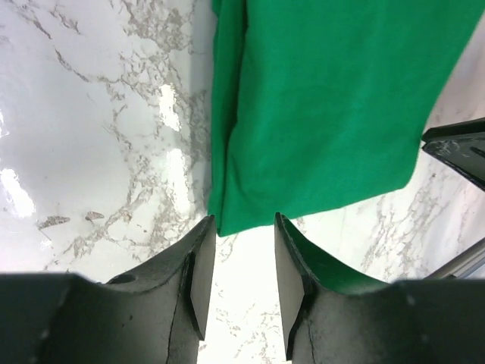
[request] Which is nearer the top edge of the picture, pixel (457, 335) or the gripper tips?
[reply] The gripper tips
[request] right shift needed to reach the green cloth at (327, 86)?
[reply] Yes
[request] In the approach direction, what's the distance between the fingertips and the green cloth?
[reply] 3.6 inches
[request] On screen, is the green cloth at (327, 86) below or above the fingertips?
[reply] Above
